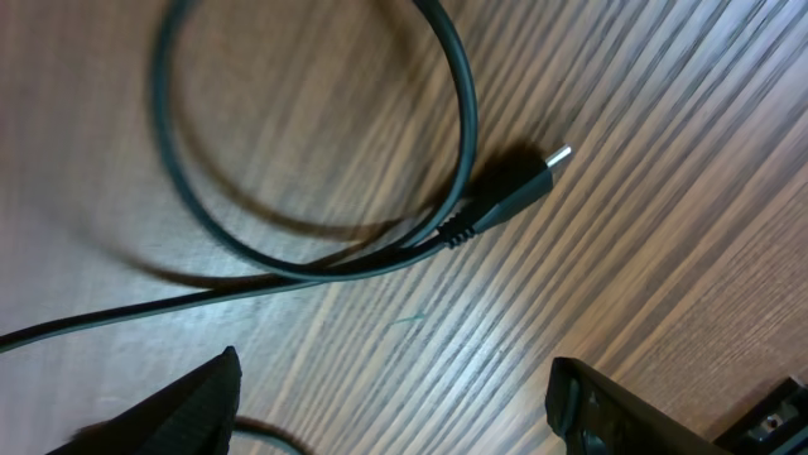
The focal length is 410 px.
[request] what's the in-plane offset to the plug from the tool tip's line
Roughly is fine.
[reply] 4 centimetres right / 3 centimetres up
